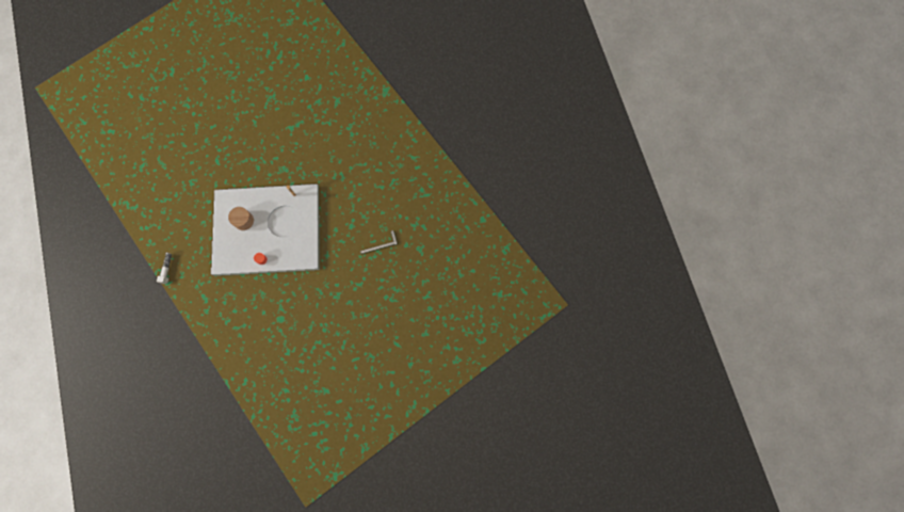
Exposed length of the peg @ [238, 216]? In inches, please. 0.8
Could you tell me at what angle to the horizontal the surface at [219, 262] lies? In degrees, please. 0
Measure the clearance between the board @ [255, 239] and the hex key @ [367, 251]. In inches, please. 2.1
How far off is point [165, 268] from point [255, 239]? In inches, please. 4.7
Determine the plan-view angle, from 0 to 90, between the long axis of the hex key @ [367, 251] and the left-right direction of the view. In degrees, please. 16
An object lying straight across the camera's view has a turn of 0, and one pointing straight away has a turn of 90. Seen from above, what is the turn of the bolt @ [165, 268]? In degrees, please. 82
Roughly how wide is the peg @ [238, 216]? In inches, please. 1.1
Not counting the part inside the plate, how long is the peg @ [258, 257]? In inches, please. 0.5
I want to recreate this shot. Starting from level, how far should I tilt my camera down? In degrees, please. 76
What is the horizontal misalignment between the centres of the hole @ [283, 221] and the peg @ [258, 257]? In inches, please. 2.2
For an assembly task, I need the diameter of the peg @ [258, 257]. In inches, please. 0.6
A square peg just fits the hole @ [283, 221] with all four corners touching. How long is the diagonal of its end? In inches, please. 1.7
